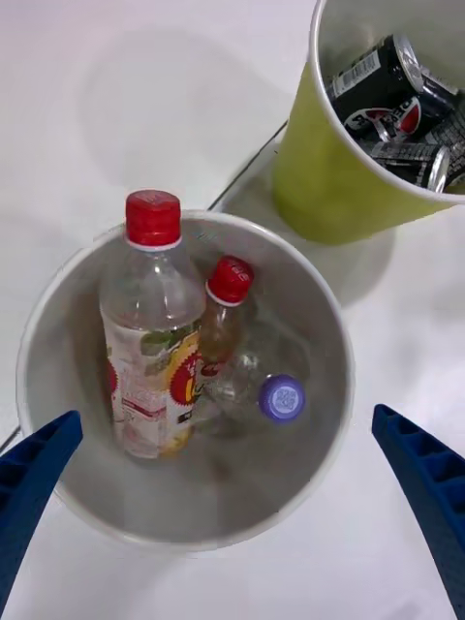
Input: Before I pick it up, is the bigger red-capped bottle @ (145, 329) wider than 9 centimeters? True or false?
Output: False.
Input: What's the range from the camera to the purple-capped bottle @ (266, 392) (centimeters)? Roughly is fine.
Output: 26
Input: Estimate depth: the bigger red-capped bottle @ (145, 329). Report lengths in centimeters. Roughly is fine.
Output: 23
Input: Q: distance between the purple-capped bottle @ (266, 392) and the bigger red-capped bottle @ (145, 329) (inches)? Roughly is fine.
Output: 4
